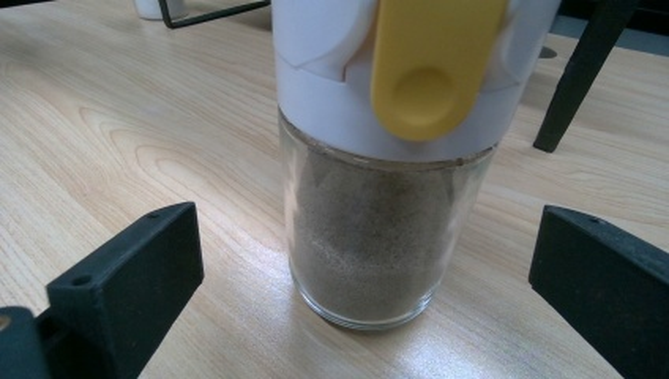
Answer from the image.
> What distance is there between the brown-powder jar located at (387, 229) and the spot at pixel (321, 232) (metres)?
0.020 meters
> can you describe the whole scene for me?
a glass-like jar filled with grayish-brown powder sits on a light wood-grain tabletop, topped by a white lid with a yellow tab. dark gripper fingers reach in from the left and right sides. behind the jar there are some thin dark bars and part of a white object near the top edge.
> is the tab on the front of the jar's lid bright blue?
no, it's yellow
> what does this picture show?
a clear jar of grayish-brown powder with a white and yellow lid stands on a wood-grain table between two dark gripper fingers.
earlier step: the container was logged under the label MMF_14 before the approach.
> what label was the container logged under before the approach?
it was logged under the label MMF_14.
